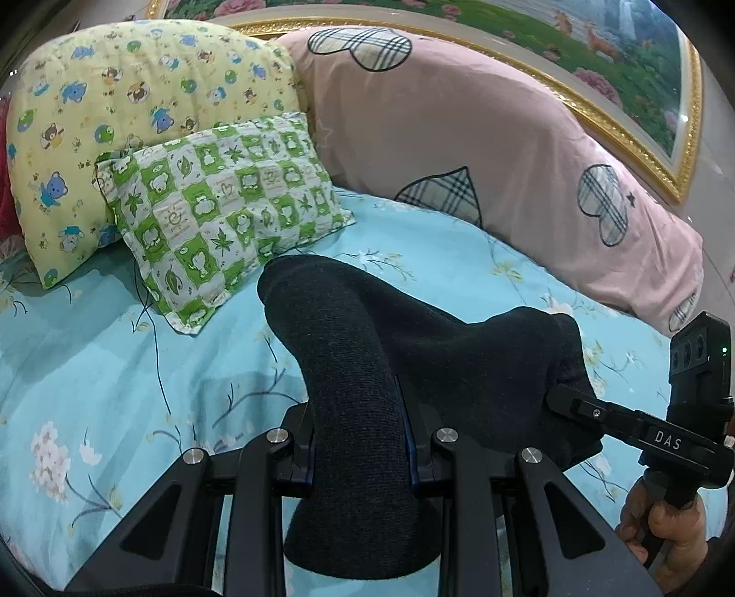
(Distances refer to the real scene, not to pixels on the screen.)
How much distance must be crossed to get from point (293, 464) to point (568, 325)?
197 millimetres

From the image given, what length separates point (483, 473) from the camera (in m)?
0.063

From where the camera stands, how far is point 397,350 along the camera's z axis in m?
0.139

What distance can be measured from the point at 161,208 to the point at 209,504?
280mm

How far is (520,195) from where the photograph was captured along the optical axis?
0.448 m

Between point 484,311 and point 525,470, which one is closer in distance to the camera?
point 525,470

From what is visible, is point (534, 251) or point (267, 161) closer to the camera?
point (267, 161)

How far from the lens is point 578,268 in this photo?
1.638 feet

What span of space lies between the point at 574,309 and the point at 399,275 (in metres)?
0.386

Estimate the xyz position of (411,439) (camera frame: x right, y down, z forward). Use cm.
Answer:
(1.5, 4.0, 8.0)

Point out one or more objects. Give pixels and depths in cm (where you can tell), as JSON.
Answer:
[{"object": "yellow bear-print pillow", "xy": [106, 124]}, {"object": "long pink bolster", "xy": [483, 138], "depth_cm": 40.7}, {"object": "blue flowered bed sheet", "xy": [92, 368]}, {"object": "green checked pillow", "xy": [221, 225], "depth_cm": 27.4}, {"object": "dark grey knit pants", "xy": [349, 349], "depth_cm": 10.6}]

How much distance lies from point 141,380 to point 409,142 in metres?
0.527

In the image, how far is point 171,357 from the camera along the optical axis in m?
0.216

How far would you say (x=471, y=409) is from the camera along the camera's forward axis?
0.132 m

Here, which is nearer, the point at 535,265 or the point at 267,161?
the point at 267,161

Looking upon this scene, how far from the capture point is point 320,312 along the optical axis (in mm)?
117

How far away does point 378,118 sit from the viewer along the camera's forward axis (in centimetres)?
42.9

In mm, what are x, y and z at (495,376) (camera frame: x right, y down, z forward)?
(75, 38, 143)
